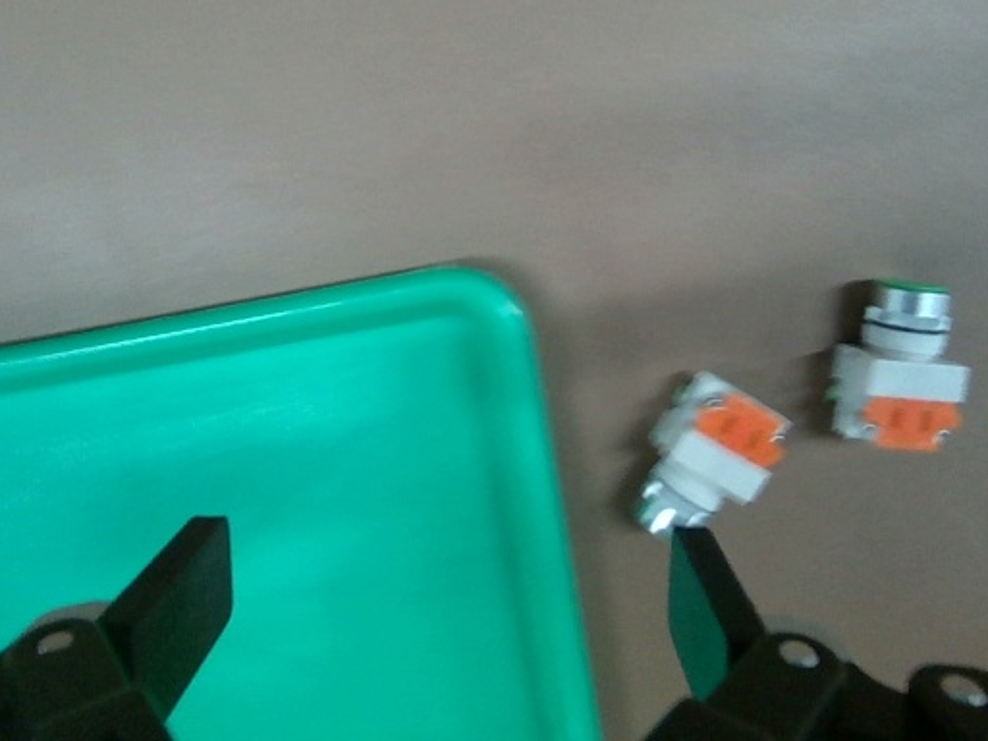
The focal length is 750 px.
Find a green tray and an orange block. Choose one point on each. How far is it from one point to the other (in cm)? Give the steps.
Green tray: at (361, 423), depth ≈ 30.1 cm
Orange block: at (738, 423), depth ≈ 28.0 cm
Offset across the image ≈ 14.5 cm
Depth offset = 30.1 − 28.0 = 2.1 cm
Distance = √(offset across the image² + depth offset²) = √(14.5² + 2.1²) = 14.7 cm
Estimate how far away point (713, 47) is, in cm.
28.5
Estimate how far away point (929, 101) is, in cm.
29.0
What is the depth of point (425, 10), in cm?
28.1
